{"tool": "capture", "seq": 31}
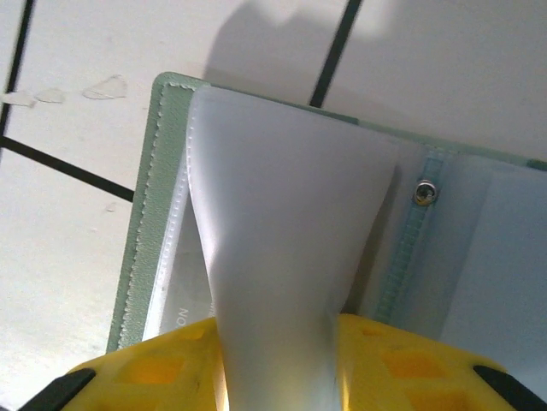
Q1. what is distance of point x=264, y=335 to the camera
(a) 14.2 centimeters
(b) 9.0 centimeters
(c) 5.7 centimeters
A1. b

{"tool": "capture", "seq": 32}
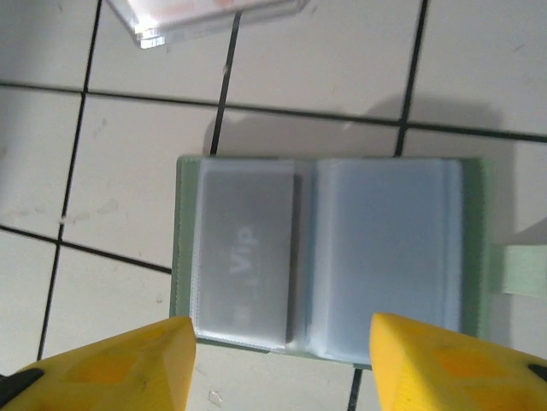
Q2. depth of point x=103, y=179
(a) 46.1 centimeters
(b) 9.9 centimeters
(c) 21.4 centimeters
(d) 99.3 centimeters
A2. c

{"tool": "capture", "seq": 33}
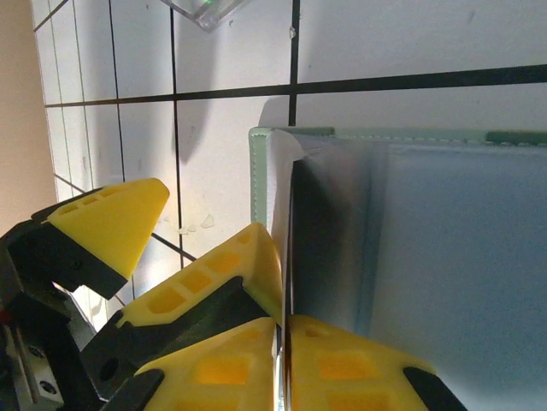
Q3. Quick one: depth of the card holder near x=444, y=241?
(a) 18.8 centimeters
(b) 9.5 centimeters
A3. b

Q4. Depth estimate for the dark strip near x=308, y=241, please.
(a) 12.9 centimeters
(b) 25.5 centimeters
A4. a

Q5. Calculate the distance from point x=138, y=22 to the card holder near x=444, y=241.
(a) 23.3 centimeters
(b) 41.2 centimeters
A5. a

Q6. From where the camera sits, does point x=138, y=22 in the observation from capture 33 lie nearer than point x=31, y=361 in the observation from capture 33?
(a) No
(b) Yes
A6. a

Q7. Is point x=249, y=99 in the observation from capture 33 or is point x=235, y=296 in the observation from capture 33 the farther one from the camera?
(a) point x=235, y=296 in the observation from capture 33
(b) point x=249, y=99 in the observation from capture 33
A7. b

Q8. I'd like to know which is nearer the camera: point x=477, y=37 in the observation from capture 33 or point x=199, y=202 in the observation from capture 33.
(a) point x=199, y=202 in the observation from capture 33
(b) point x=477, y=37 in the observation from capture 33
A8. b

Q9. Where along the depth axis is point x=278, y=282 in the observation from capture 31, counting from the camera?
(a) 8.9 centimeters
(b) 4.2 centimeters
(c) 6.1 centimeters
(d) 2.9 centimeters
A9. a

